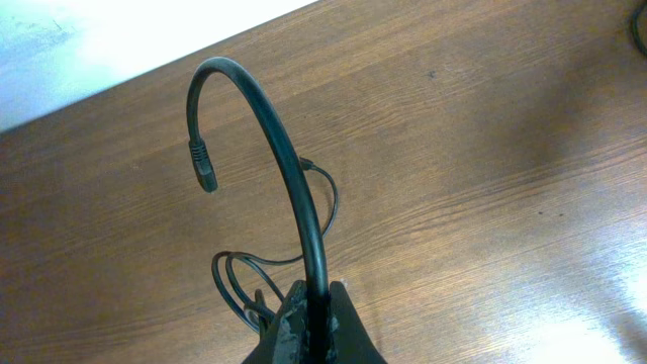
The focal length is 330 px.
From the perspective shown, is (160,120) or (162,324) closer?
(162,324)

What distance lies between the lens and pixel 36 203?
1.833ft

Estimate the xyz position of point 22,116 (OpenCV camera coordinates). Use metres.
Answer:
(-0.536, -0.117, 0.577)

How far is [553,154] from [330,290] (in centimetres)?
50.1

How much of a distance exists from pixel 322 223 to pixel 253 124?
7.71 inches

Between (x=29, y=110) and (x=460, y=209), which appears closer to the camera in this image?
(x=460, y=209)

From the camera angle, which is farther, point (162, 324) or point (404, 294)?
point (162, 324)

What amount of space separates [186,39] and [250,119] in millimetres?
173

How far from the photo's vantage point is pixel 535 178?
0.459m

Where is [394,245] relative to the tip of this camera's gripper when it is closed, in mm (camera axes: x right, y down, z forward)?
(101, 56, 373)

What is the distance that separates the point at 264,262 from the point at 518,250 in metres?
0.357

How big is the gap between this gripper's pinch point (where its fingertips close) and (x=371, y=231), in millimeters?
389

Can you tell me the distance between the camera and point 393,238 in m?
0.470

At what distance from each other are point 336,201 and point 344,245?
0.064 metres

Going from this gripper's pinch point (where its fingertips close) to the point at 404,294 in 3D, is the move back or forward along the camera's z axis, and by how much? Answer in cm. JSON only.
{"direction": "forward", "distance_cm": 36.1}

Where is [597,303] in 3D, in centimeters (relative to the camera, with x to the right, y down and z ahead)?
(35.7, 15.8, 42.3)

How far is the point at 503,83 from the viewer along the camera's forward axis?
19.21 inches

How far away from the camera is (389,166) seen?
48.9 cm

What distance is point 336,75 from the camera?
0.526 metres

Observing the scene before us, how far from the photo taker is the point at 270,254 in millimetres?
490

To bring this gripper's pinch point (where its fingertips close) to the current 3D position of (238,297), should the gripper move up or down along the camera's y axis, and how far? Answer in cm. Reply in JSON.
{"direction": "down", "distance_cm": 13.6}

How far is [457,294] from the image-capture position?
447mm

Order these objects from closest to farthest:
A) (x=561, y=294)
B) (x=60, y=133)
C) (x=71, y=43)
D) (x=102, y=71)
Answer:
(x=561, y=294) → (x=71, y=43) → (x=102, y=71) → (x=60, y=133)

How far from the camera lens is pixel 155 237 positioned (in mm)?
519

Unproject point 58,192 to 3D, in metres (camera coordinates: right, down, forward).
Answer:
(-0.456, 0.017, 0.557)

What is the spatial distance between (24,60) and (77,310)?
386mm

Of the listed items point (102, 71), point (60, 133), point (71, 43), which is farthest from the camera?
point (60, 133)
